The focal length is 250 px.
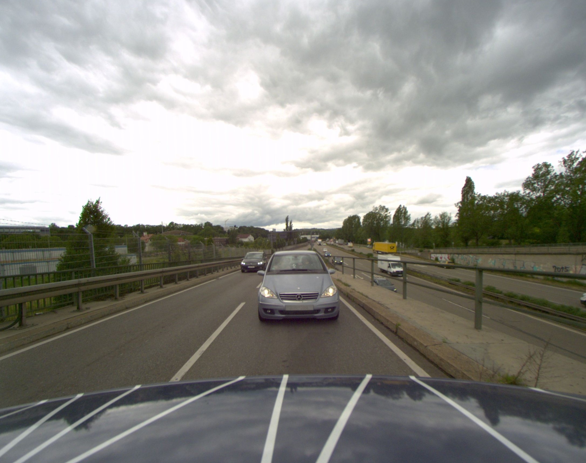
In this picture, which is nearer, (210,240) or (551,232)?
(210,240)

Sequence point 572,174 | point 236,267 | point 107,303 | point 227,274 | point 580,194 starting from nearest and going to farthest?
point 107,303
point 227,274
point 236,267
point 580,194
point 572,174

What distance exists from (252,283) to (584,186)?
58.1m

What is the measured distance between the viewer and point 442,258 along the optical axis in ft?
191

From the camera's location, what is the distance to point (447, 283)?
101 ft

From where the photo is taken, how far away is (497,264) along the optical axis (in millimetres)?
42079

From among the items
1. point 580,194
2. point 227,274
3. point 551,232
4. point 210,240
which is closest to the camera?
point 227,274

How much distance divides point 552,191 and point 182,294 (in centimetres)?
5999

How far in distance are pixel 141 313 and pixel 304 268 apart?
15.9 feet

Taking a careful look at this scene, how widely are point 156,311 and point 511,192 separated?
244ft

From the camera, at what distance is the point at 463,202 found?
62.8 meters

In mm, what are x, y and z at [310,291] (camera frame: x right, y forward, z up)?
(347, 5079, -1260)

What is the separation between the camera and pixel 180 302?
8.19m

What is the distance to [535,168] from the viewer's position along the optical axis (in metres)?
48.5

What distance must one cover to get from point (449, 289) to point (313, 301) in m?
30.3

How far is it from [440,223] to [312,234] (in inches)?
1728

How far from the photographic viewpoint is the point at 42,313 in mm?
5555

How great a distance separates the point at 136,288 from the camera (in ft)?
30.1

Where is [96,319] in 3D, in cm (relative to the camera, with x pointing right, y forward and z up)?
(-483, 569, -214)

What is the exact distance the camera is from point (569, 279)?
3108cm

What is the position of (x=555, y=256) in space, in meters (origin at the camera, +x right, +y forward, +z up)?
(33.96, 32.99, -3.38)

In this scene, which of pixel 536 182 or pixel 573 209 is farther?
pixel 536 182

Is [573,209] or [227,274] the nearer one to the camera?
[227,274]
